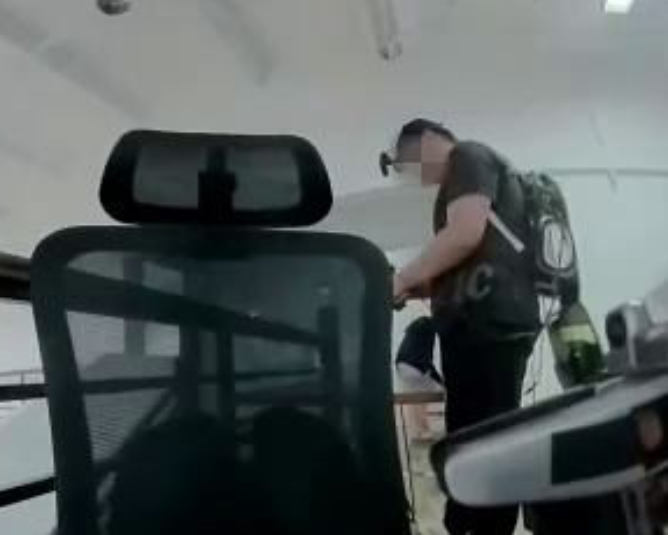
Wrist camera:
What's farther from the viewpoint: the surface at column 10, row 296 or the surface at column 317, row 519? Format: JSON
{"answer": "surface at column 10, row 296"}
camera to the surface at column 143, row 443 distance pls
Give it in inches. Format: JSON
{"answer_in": 12.5}
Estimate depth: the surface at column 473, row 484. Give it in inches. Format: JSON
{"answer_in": 4.1}
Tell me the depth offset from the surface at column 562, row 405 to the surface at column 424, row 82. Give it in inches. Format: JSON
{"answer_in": 109.1}
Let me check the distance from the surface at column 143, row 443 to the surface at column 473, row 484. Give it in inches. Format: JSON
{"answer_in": 14.2}
